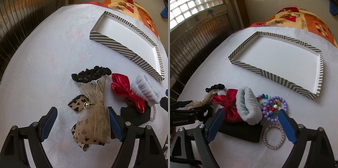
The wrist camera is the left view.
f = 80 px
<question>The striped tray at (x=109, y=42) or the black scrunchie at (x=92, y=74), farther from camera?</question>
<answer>the striped tray</answer>
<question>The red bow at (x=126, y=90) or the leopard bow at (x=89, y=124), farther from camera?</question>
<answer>the red bow</answer>
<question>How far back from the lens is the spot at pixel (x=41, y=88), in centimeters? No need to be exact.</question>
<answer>14 cm</answer>
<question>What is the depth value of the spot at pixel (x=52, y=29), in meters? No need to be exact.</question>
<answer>0.20 m</answer>
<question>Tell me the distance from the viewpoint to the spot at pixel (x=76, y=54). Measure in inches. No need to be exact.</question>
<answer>7 in</answer>
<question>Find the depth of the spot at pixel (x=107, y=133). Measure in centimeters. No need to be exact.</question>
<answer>8 cm</answer>
